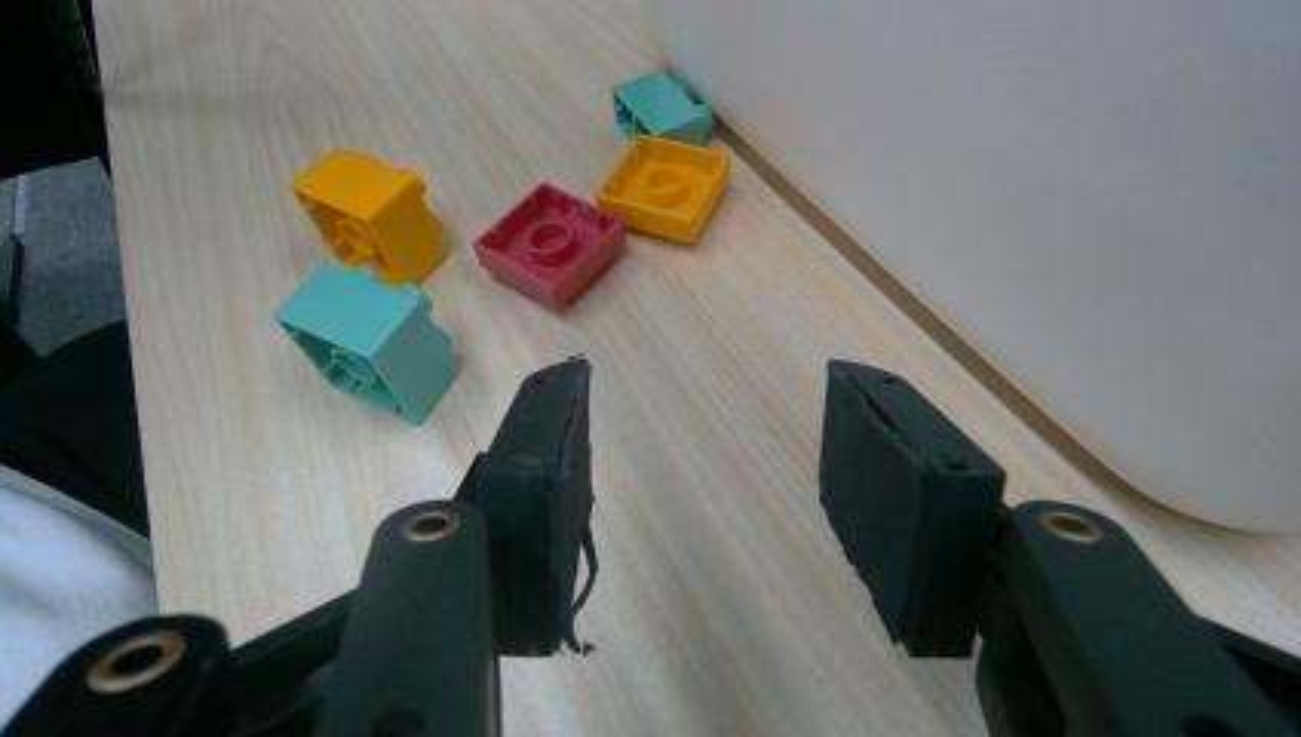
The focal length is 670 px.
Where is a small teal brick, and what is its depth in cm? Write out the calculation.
Position in the image: (661, 105)
Edge pixels: (614, 100), (709, 109)
Size in the image = √((709 - 614)² + (109 - 100)²) = 95 px
Actual size ≈ 3.2 cm
Distance from the camera = focal length × actual size / size in the image = 670 × 3.2 / 95 = 22.6 cm
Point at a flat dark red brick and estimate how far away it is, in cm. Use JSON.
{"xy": [547, 244], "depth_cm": 20.0}
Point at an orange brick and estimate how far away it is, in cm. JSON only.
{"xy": [369, 216], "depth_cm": 17.7}
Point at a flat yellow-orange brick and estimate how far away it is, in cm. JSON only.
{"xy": [667, 185], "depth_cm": 20.9}
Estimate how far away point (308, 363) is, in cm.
18.9
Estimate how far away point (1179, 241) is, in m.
0.10
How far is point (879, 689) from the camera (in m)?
0.13
